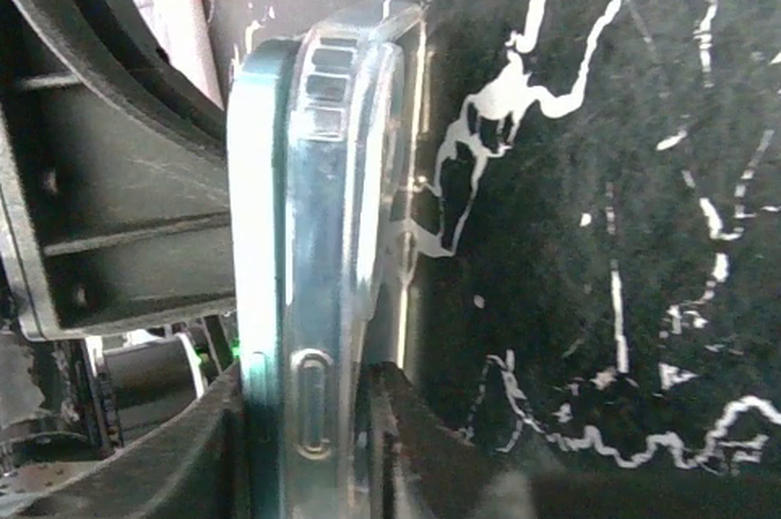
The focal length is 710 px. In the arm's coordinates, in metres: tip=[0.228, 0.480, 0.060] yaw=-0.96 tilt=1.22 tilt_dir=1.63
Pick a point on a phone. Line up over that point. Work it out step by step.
Phone: at (254, 219)
Going straight down, the gripper lands at: (464, 344)
Offset right in the image ≈ 0.020 m (measured parallel to the ground, though from here the point appears left of the landing spot)
Offset up in the image ≈ 0.040 m
Image right, in the arm's axes = (cos(yaw), sin(yaw)) = (cos(-0.96), sin(-0.96)) = (0.574, -0.819)
Image up, in the arm's axes = (-sin(yaw), cos(yaw)) = (0.819, 0.574)
Move = offset right · image right + offset up · image up = 0.020 · (0.574, -0.819) + 0.040 · (0.819, 0.574) = (0.044, 0.007) m
Target = tip + move = (0.228, 0.480) + (0.044, 0.007) = (0.272, 0.487) m
Length of the move = √(0.044² + 0.007²) = 0.045 m
Lined up already (within 0.02 m)? 0.045 ≥ 0.02, so no
